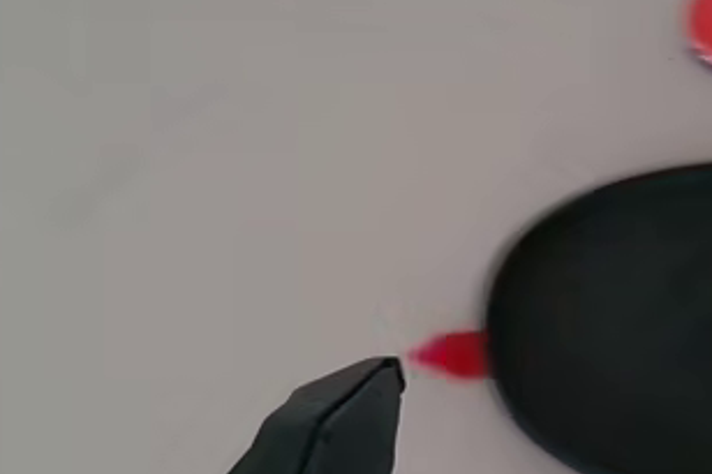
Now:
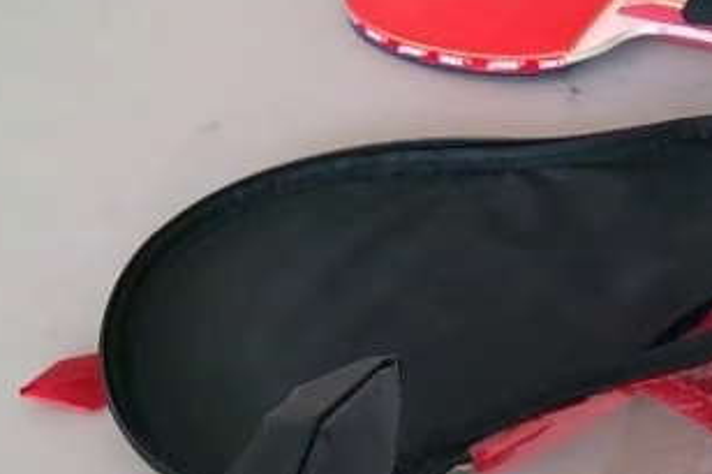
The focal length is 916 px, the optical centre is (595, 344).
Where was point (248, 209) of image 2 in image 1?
[604, 213]
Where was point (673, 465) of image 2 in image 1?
out of view
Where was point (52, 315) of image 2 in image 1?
[436, 296]
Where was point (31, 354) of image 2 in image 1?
[420, 328]
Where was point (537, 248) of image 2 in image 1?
out of view
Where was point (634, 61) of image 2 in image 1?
out of view
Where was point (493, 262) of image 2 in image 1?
out of view
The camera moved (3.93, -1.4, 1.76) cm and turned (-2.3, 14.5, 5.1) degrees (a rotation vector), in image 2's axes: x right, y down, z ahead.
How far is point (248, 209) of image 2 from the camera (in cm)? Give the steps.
Same point in image 1: (604, 213)
Lens distortion: small
With the camera's turn undone = (604, 213) rotated by (2.3, -14.5, -5.1) degrees = (353, 181)
Parallax in x = 353 - 248 = 105 px
Pixels from centre = 353 - 595 = -242 px
Depth = (focal length * move right - pixels from centre * move ahead) / parallax = (916 * 3.93 - (-242) * 1.76) / 105 = (3599.88 - (-425.92)) / 105 = 4025.8 / 105 = 38.3 cm
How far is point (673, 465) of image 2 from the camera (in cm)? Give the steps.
Same point in image 1: out of view, so can't triangulate
Estimated depth: about 29.8 cm
